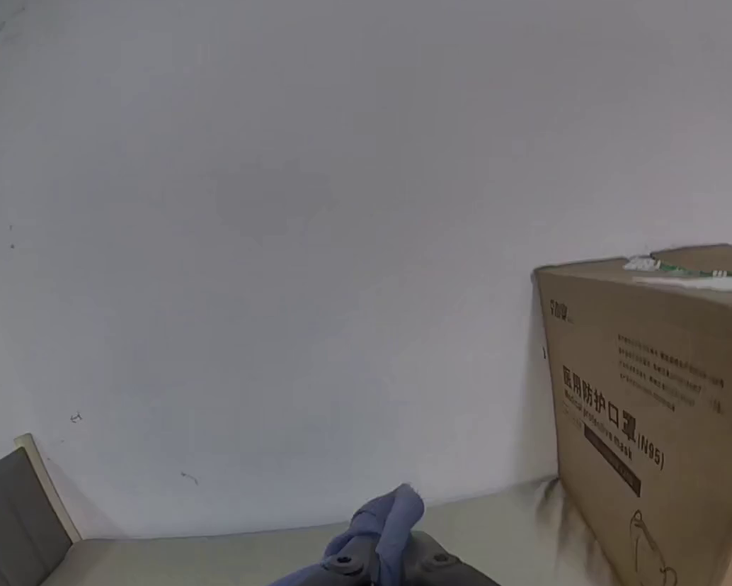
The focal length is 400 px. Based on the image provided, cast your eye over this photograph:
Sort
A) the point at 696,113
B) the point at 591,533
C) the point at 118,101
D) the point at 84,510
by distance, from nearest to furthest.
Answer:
the point at 591,533
the point at 696,113
the point at 118,101
the point at 84,510

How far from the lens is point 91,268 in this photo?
2.925ft

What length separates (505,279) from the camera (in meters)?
0.807

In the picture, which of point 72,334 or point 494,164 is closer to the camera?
point 494,164

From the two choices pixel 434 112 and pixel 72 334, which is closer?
pixel 434 112

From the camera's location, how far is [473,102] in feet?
2.562

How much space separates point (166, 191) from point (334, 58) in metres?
0.474

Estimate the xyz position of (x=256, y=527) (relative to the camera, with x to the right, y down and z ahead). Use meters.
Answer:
(-0.298, 0.594, 0.900)

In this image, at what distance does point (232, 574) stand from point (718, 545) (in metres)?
0.901

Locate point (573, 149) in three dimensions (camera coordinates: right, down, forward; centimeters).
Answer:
(43.4, -32.5, 76.8)

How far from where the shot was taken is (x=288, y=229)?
0.839m

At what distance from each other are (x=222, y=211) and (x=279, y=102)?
26.7cm

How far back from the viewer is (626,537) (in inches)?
17.70

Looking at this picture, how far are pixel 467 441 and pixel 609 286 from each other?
1.671ft

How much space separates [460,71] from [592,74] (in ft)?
1.000

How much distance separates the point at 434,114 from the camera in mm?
791

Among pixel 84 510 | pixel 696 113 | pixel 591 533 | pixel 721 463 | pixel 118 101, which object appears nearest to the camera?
pixel 721 463

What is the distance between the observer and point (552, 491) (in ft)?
2.498

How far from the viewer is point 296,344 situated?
2.809ft

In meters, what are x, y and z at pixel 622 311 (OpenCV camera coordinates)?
(0.328, 0.013, 0.449)

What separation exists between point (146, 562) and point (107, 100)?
47.35 inches

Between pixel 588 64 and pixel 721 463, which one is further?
pixel 588 64

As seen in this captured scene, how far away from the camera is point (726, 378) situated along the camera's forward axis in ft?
0.819
